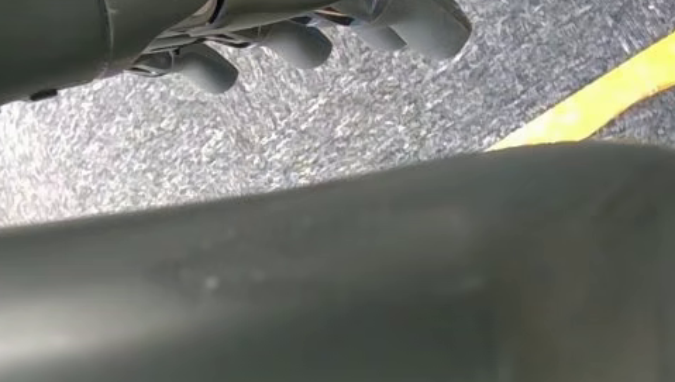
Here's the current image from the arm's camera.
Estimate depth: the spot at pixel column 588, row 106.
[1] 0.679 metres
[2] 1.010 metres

[1] 0.679 metres

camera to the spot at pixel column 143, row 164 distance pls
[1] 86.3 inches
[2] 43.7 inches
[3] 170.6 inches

[2] 43.7 inches

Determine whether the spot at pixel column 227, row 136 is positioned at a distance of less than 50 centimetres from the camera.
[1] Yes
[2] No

[2] No

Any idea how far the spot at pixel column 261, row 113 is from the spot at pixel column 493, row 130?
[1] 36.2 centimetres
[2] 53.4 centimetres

[1] 36.2 centimetres

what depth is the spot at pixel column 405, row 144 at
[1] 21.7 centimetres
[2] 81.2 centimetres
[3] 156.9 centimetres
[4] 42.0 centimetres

[2] 81.2 centimetres

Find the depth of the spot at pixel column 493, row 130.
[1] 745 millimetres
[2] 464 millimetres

[1] 745 millimetres

